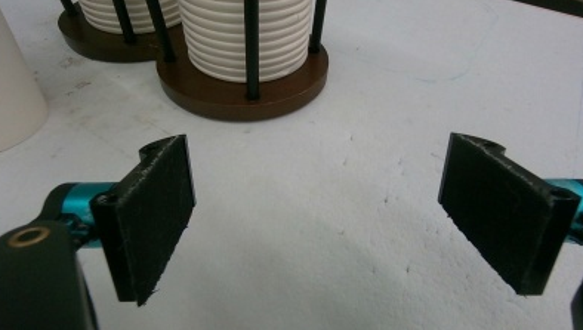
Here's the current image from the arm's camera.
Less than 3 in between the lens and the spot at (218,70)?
no
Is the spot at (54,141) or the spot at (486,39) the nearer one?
In this photo, of the spot at (54,141) and the spot at (486,39), the one closer to the camera is the spot at (54,141).
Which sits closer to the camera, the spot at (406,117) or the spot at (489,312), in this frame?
Of the spot at (406,117) and the spot at (489,312), the camera is closer to the spot at (489,312).
